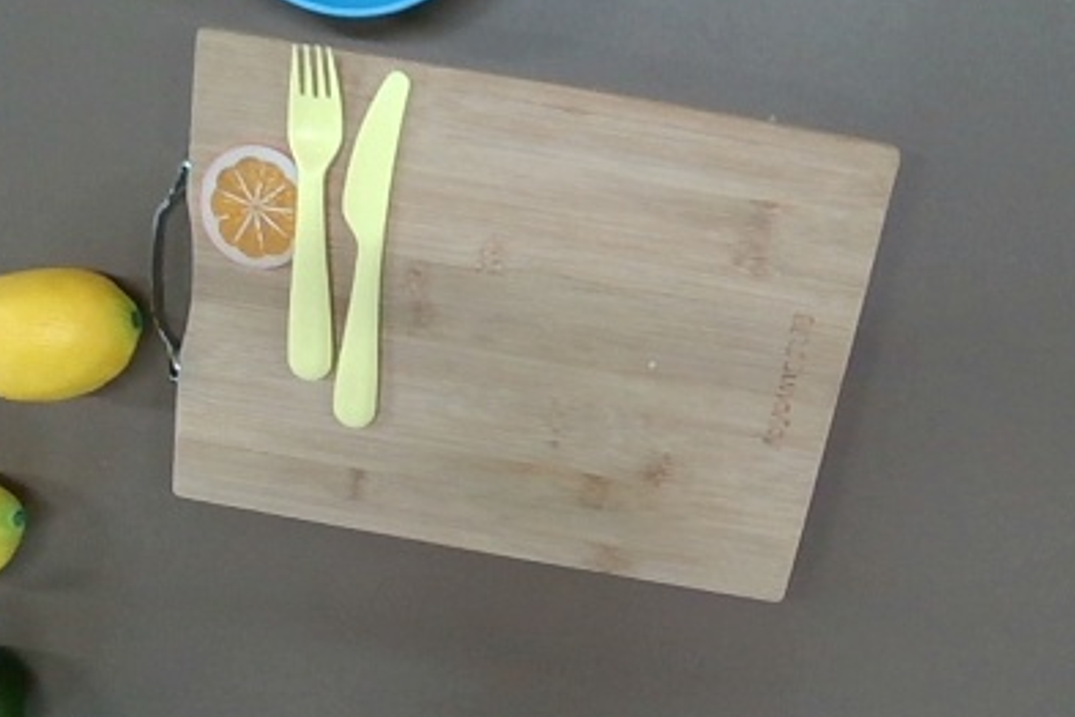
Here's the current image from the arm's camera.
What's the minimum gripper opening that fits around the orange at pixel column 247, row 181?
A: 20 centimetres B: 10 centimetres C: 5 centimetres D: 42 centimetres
C

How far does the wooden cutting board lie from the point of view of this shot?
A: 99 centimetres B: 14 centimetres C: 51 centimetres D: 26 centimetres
C

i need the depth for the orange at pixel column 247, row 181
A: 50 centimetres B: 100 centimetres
A

